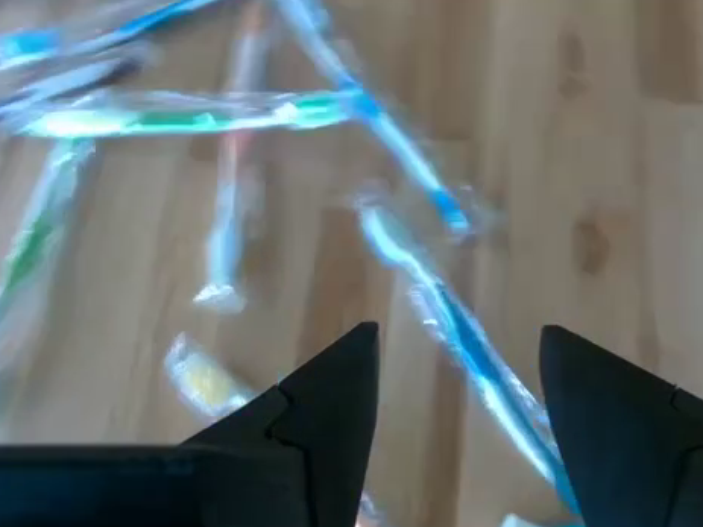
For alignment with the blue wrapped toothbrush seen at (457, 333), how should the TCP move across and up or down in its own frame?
1.2 cm to the right and 6.4 cm down.
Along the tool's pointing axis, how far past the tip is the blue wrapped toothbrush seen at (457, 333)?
~13.3 cm.
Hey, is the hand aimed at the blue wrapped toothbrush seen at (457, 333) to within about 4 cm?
No.
